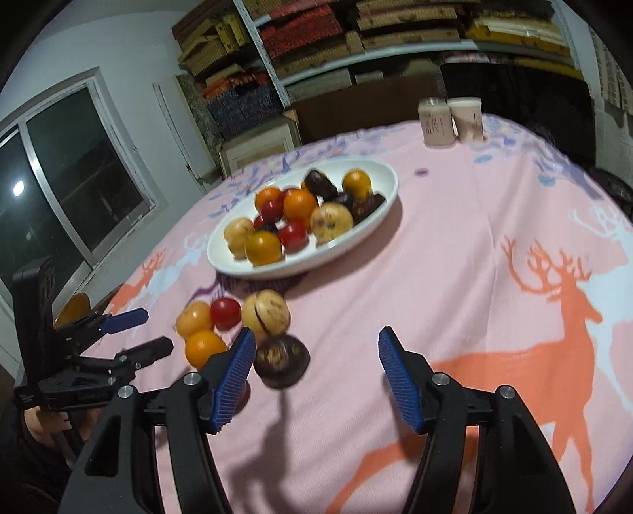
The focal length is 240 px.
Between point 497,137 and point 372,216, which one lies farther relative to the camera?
point 497,137

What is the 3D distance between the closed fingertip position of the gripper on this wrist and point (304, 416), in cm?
5.7

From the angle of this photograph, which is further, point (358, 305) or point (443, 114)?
point (443, 114)

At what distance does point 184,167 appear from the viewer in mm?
1335

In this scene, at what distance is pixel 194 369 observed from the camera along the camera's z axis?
7.60 inches

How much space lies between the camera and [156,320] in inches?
10.77

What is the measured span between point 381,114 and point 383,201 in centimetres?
118.2

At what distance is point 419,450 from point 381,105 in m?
1.391

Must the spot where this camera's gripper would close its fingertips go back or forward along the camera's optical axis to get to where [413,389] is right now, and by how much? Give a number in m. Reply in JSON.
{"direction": "back", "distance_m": 0.062}

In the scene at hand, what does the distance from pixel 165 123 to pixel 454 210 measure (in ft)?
5.588

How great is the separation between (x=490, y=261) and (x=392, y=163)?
29.1cm

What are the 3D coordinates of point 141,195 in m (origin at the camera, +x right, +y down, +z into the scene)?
(-1.104, -0.461, 1.175)

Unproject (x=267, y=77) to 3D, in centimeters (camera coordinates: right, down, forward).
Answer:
(-33.9, -128.0, 122.6)

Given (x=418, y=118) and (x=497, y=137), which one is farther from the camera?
(x=418, y=118)

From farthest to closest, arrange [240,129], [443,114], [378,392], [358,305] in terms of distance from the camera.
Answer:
[240,129]
[443,114]
[358,305]
[378,392]

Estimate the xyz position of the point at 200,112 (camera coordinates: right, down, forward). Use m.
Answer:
(-0.850, -1.135, 1.339)

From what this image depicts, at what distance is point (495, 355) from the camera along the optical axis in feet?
0.383

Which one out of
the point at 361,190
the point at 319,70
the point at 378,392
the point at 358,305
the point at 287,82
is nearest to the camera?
the point at 378,392

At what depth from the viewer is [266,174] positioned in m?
0.557

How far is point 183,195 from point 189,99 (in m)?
0.735

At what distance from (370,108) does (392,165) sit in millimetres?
1004

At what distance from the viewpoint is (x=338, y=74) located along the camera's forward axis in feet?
3.396

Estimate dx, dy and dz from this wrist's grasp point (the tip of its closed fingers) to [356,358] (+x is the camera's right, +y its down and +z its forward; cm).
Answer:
(2.4, 2.3, 2.6)

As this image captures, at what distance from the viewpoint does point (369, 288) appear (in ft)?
0.645

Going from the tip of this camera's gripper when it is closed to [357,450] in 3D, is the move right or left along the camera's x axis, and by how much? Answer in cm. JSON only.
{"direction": "right", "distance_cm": 1.9}

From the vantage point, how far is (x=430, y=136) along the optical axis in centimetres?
37.3

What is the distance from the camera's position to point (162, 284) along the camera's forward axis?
0.340m
